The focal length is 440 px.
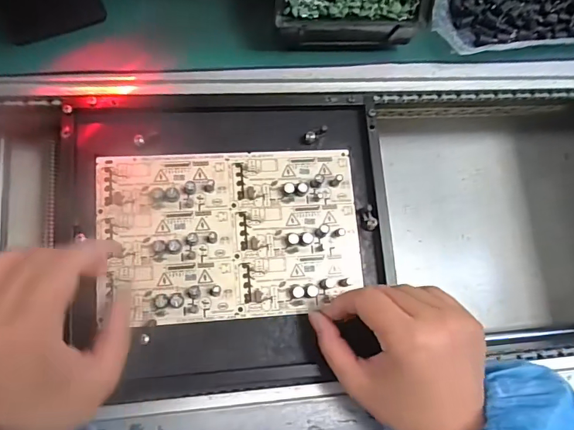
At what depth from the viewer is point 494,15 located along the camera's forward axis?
0.417 m

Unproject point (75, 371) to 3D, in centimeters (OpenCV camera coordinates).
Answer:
(-12.5, 9.3, 25.5)

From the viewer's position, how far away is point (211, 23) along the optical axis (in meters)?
0.388

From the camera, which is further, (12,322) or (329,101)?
(329,101)

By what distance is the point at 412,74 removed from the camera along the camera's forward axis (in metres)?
0.404

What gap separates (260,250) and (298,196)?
55 mm

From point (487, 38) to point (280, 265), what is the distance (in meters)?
0.281

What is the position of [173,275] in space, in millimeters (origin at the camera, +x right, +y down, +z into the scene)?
(-89, 47, 341)

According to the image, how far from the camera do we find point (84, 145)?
1.146 ft

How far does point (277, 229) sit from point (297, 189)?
0.037m

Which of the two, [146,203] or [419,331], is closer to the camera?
[419,331]

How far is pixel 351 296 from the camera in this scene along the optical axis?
1.017ft

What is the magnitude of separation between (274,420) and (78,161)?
25.0 centimetres

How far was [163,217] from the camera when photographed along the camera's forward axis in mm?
349

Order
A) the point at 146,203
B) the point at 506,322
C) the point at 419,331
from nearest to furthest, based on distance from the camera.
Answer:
the point at 419,331
the point at 146,203
the point at 506,322

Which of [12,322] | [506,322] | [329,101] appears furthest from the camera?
[506,322]

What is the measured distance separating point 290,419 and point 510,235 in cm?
34.2

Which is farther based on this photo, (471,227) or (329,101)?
(471,227)

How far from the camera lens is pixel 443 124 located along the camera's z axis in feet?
1.704

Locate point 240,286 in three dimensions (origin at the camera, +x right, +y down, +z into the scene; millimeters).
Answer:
(-37, 57, 348)

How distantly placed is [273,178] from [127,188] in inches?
4.68

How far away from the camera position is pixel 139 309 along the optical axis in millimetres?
330

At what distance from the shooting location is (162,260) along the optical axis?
34.1 centimetres
